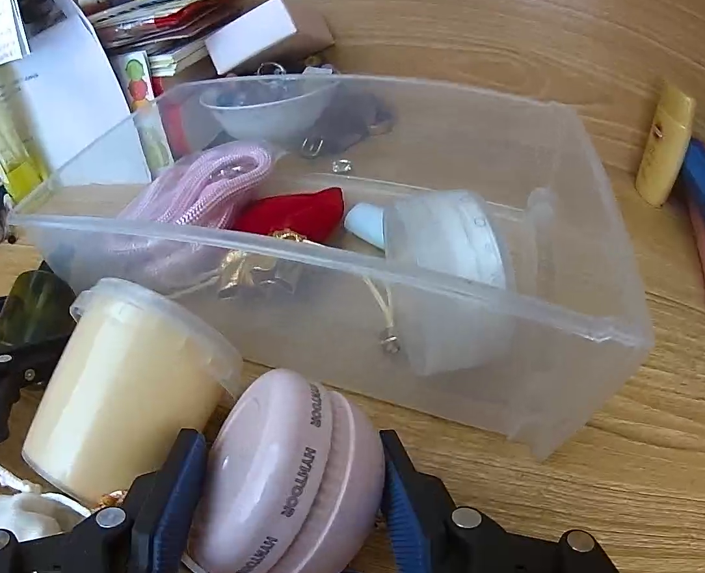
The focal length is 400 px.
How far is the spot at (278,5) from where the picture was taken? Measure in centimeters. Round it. 22 centimeters
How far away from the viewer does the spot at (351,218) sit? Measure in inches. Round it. 8 inches
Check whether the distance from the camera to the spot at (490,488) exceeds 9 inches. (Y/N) N
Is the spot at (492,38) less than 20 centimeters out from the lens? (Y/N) N
